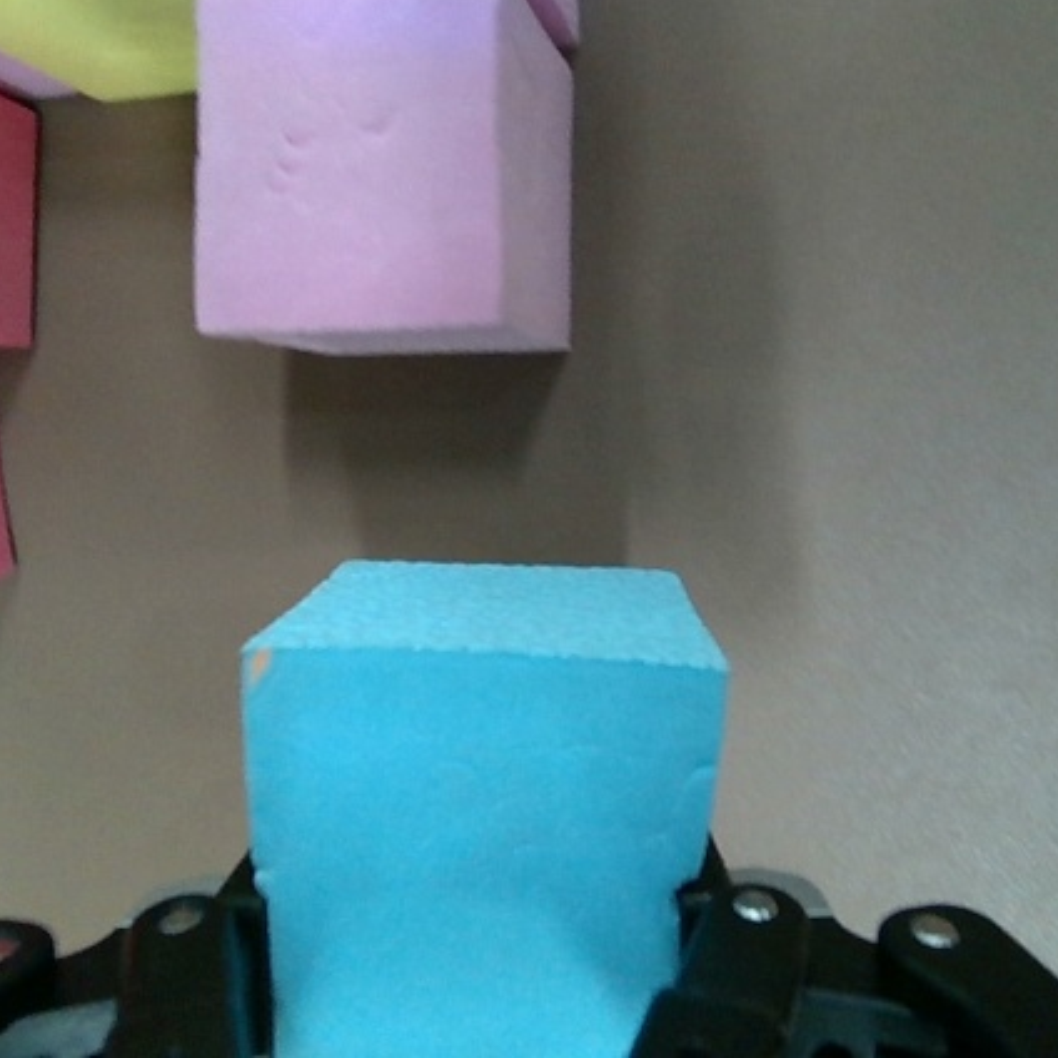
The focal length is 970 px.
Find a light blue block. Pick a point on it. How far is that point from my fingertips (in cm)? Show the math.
Where the fingertips would meet: at (493, 814), depth ≈ 16.4 cm
Light blue block: at (482, 744), depth ≈ 11.2 cm
Ahead = object depth - fingertip depth = 11.2 - 16.4 = -5.2 cm
Right of the fingertips ≈ 0.2 cm
Down from the fingertips ≈ -2.7 cm
Distance = √(ahead² + right² + down²) = √((-5.2)² + 0.2² + (-2.7)²) = 5.9 cm
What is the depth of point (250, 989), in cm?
11.9
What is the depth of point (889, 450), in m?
0.208
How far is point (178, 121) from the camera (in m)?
0.237
